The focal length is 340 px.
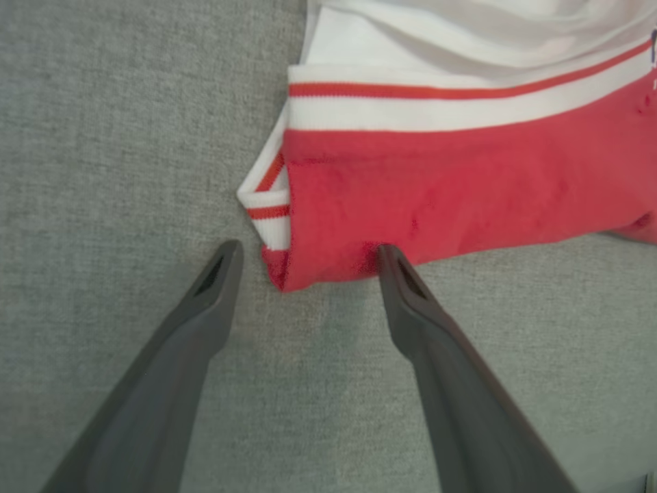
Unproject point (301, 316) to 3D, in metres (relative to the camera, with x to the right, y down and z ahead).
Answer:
(-0.009, 0.022, 0.107)

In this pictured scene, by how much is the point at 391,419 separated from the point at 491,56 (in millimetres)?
129

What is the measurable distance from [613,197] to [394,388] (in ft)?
0.380

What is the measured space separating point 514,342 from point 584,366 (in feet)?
0.165

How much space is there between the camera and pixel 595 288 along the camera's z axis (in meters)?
0.160

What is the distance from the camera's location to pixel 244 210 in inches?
3.81

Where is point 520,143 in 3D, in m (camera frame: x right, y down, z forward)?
(0.068, -0.037, 0.125)

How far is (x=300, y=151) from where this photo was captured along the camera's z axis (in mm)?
95

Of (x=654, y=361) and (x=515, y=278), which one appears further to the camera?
(x=654, y=361)

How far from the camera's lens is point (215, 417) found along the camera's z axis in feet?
0.329

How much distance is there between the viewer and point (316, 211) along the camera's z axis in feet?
0.323

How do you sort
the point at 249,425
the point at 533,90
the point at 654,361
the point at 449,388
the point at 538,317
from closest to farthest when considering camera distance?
1. the point at 449,388
2. the point at 249,425
3. the point at 533,90
4. the point at 538,317
5. the point at 654,361

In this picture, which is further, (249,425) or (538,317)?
(538,317)

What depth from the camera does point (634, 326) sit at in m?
0.176

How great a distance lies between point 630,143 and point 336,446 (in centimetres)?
17.3

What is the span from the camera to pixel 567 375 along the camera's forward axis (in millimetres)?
161

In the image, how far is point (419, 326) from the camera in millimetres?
79

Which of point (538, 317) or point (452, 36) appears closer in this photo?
point (452, 36)

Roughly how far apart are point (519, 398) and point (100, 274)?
0.545 feet

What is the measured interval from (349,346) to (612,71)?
5.89 inches

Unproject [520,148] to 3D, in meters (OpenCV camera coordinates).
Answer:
(0.068, -0.035, 0.126)

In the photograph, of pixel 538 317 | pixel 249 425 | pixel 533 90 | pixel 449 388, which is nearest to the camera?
pixel 449 388

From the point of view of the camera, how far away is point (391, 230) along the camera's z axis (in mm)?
110
